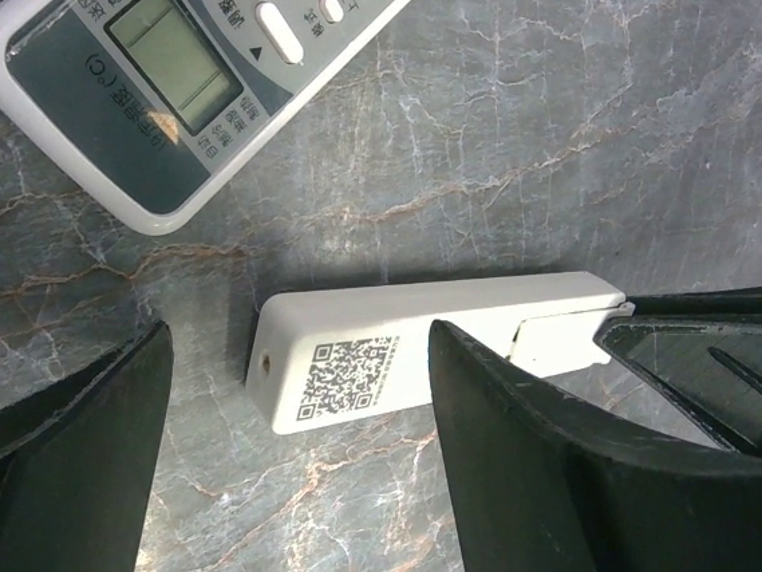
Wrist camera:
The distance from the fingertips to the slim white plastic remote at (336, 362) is 15 millimeters.
